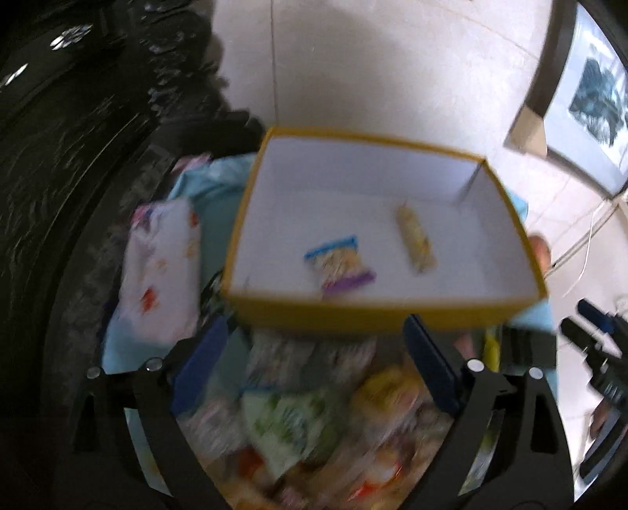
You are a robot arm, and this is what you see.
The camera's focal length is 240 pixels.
Which one's further back, the point at 417,239 or the yellow box at 393,312?
the point at 417,239
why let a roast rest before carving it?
Resting helps the meat hold on to its juices when it's cut.
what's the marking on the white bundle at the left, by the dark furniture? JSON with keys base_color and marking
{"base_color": "white", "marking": "scattered orange and red print"}
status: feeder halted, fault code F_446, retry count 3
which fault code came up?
F_446
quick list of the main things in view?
Yellow-edged box, small packets, blue cloth, dark furniture, framed picture, gripper jaws
In terms of depth, which comes first from the camera: the spot at 401,238 or the spot at 162,242?
the spot at 162,242
Tell me the distance from the viewpoint to the white printed packet at 161,275. Report lengths in cm.
23.5 centimeters
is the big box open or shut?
It's open at the top.
Estimate the camera's range to the blue-and-purple snack bag at 340,267. Report lengths in cm.
29.5 centimeters
